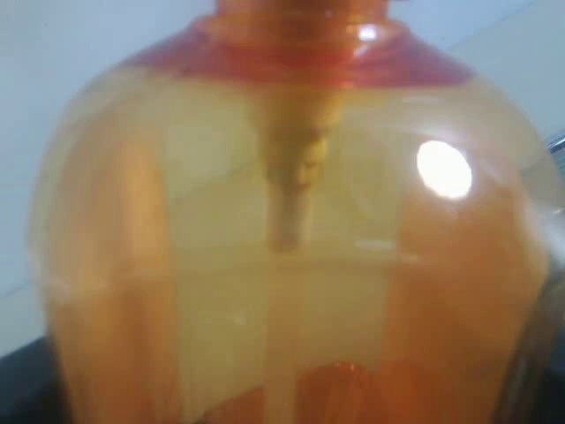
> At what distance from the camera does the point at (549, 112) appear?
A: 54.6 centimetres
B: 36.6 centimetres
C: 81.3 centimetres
B
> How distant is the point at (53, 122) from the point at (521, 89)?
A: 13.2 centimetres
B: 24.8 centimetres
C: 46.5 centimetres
C
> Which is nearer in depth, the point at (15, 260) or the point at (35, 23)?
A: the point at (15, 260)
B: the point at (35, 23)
B
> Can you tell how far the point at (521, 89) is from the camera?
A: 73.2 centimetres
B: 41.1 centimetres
B
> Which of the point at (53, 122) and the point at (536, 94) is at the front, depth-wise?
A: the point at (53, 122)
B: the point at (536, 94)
B
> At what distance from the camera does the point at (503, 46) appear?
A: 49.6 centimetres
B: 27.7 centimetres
A
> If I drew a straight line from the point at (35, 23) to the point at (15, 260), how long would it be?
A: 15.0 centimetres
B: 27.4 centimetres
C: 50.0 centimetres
B
